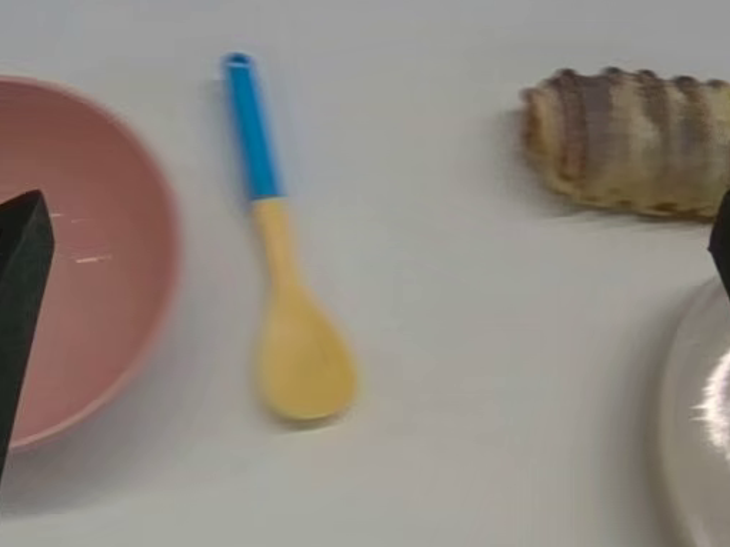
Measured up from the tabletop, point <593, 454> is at 0 millimetres.
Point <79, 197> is 26 millimetres above the tabletop.
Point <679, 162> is 36 millimetres above the tabletop.
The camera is 385 millimetres above the tabletop.
